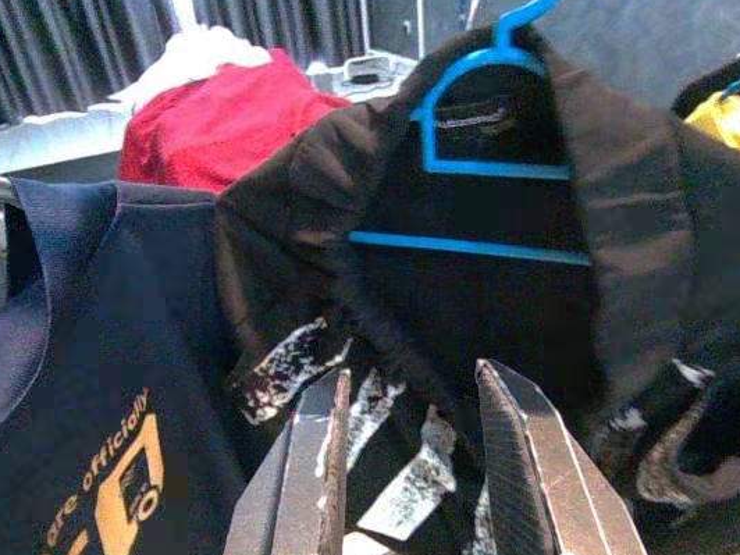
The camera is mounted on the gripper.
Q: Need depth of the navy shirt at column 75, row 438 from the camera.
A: Close to 28.0cm.
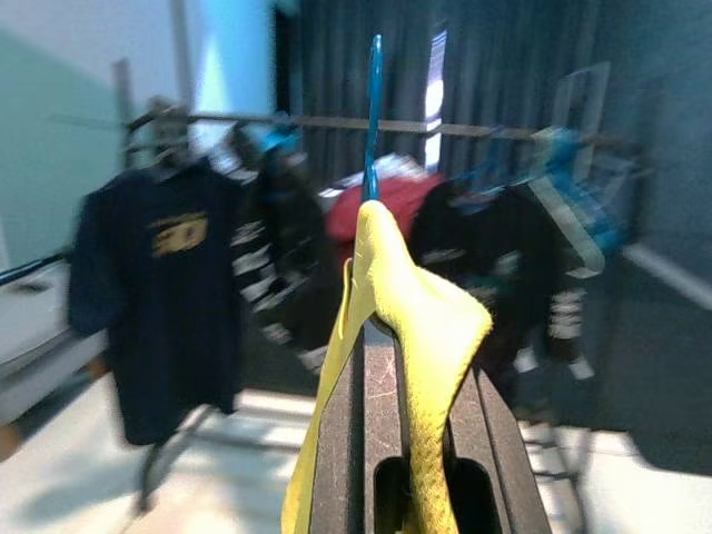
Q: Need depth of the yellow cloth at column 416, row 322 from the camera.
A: Close to 8.2cm.
